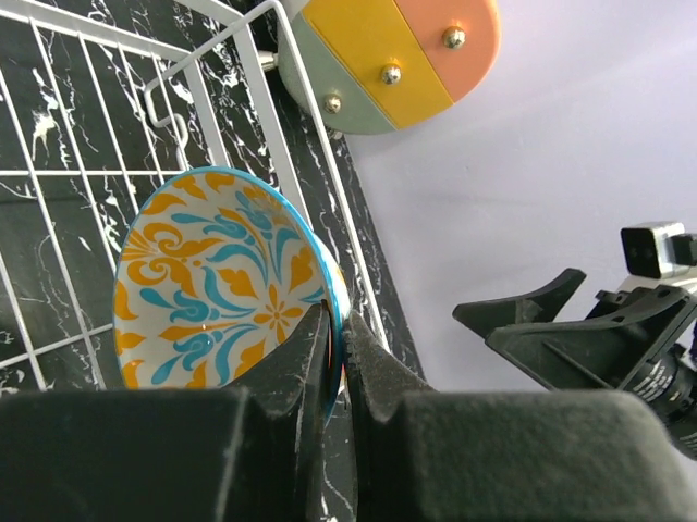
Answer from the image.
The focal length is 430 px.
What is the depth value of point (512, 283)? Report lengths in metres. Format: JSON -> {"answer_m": 0.656}
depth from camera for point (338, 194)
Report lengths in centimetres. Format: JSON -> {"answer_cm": 27.1}
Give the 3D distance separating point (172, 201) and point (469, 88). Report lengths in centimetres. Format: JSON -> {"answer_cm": 44.5}
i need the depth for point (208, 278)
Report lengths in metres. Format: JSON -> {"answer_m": 0.204}
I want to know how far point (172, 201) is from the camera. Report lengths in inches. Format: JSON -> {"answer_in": 7.1}
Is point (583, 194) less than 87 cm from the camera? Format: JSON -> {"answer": true}
